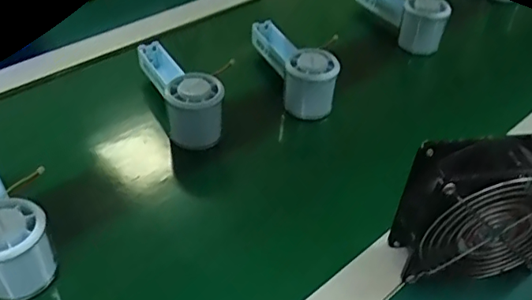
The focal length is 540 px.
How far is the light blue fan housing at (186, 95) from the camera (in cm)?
58.2
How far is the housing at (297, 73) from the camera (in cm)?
62.4
